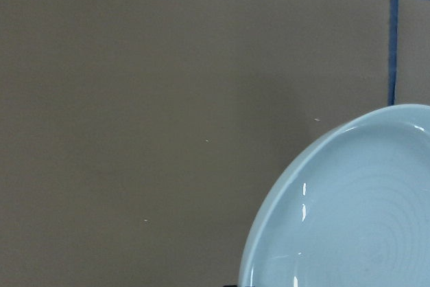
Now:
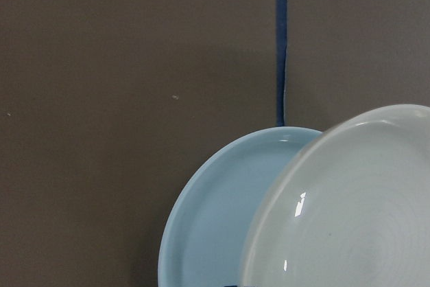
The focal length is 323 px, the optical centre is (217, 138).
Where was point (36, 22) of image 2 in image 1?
[223, 68]
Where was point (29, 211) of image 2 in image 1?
[220, 210]
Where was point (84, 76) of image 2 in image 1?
[254, 107]
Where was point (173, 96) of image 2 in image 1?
[314, 118]
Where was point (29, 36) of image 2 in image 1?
[218, 79]
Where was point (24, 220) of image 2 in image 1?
[217, 217]
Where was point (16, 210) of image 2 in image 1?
[212, 210]
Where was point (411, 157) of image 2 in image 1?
out of view
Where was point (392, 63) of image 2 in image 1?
out of view
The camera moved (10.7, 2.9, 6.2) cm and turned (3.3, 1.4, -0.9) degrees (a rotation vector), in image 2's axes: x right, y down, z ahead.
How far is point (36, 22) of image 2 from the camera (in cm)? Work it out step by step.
In image 1: (223, 68)
Lens distortion: small
Corrected for the turn = (223, 68) rotated by (-3.3, -1.4, 0.9) degrees = (216, 87)
Disparity in x = 216 - 36 = 180 px
Pixels from centre = 216 - 217 = -1 px
Depth = (focal length × move right - pixels from centre × move ahead) / disparity = (323 × 10.7 - (-1) × 6.2) / 180 = (3456.1 - (-6.2)) / 180 = 3462.3 / 180 = 19.2 cm
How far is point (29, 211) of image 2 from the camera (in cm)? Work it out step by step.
In image 1: (220, 210)
Lens distortion: small
Corrected for the turn = (220, 210) rotated by (-3.3, -1.4, 0.9) degrees = (211, 230)
Disparity in x = 211 - 29 = 182 px
Pixels from centre = 211 - 217 = -6 px
Depth = (focal length × move right - pixels from centre × move ahead) / disparity = (323 × 10.7 - (-6) × 6.2) / 182 = (3456.1 - (-37.2)) / 182 = 3493.3 / 182 = 19.2 cm
